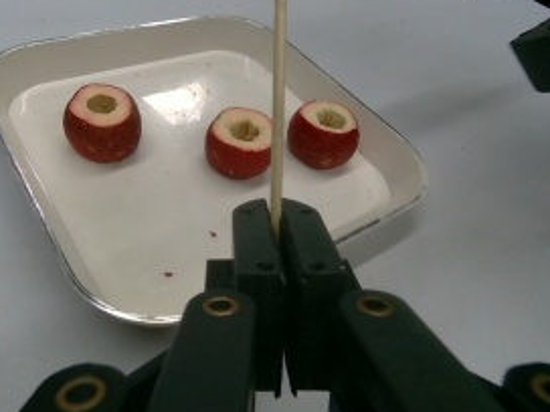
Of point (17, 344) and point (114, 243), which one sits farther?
point (114, 243)

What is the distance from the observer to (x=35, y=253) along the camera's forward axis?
5.51 inches

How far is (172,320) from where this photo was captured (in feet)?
0.386

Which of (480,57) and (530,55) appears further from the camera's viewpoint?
(480,57)

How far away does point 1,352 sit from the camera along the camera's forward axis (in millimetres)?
117

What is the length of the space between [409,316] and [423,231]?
5.22 inches

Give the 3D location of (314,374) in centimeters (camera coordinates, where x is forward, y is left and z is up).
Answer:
(7.7, -0.7, -2.9)

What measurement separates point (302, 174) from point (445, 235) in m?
0.066

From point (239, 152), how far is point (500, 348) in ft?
0.385

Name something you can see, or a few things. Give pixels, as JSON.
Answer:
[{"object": "thin wooden skewer", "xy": [280, 91]}]

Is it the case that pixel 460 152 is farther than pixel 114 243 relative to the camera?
Yes

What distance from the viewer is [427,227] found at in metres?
0.196

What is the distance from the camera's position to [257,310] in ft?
0.252

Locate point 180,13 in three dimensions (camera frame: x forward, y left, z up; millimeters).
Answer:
(272, 59, 121)

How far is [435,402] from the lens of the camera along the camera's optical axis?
0.052m

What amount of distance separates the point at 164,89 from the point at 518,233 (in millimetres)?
176

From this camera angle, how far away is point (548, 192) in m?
0.234

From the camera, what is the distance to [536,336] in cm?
17.1
